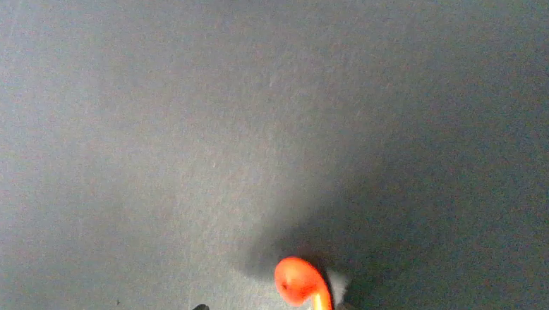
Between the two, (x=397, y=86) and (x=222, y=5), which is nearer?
(x=397, y=86)

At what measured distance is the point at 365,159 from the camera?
106 millimetres

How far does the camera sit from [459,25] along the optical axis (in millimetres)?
93

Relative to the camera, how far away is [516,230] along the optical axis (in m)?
0.090

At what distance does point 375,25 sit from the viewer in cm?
10.3

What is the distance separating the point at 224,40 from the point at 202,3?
0.021 meters

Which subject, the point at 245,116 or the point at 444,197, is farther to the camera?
the point at 245,116

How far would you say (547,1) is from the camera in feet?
0.279

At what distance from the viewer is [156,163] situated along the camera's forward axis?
0.144 meters

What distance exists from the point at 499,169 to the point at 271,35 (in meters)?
0.089

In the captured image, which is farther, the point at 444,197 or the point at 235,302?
the point at 235,302

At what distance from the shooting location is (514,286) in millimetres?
91

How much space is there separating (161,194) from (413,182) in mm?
107

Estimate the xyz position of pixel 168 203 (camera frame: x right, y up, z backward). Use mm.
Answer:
(-50, -23, -142)

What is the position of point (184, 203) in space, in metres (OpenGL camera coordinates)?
(-0.041, -0.022, -0.138)

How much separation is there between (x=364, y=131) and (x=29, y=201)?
0.676 feet

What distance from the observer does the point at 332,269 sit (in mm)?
112

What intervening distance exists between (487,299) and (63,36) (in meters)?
0.228

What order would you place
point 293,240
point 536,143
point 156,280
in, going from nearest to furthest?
point 536,143
point 293,240
point 156,280

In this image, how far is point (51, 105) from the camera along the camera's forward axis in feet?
0.574

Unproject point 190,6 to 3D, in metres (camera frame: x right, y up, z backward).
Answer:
(-0.037, 0.066, -0.132)

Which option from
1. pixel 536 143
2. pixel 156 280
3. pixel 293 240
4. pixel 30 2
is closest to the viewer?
pixel 536 143
